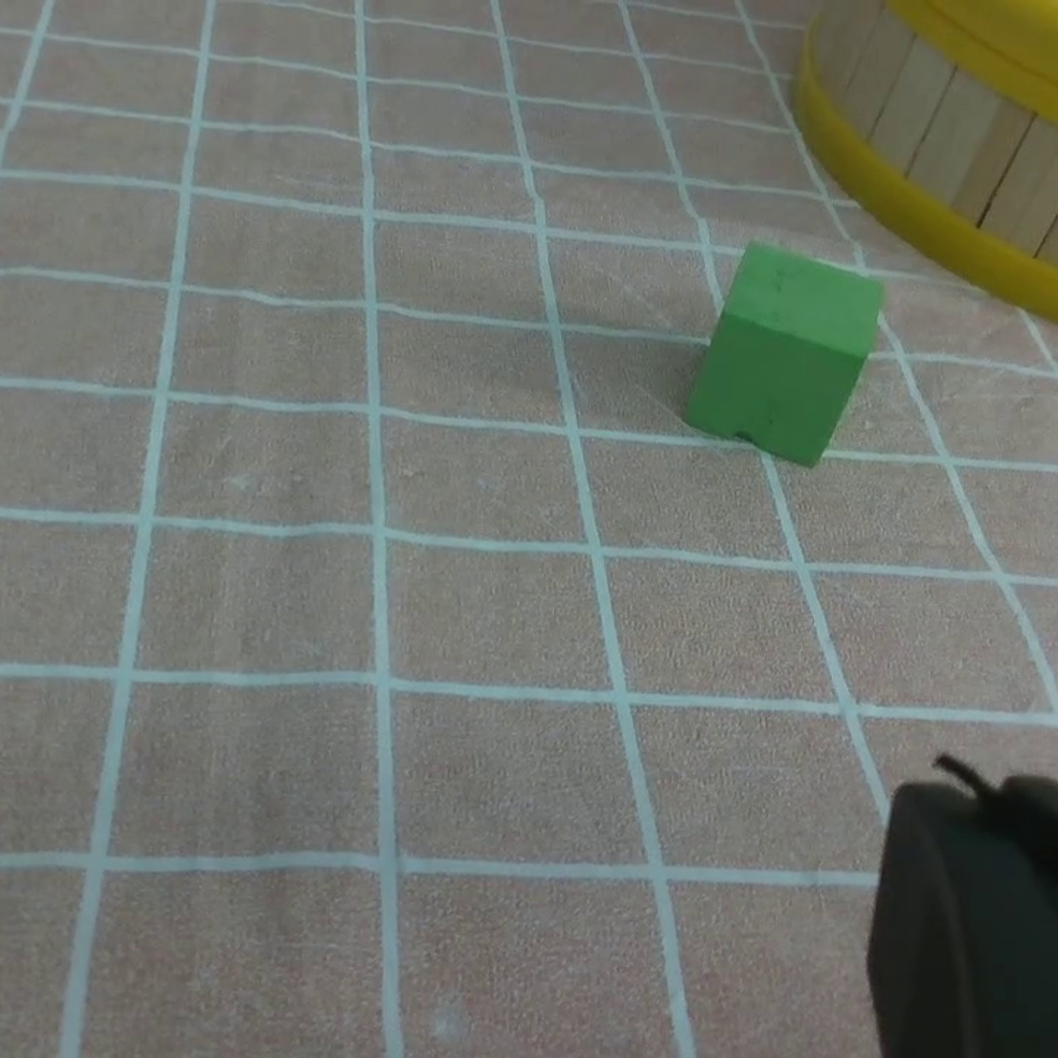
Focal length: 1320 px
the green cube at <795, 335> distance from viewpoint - 30 cm.
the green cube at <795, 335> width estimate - 3 cm.
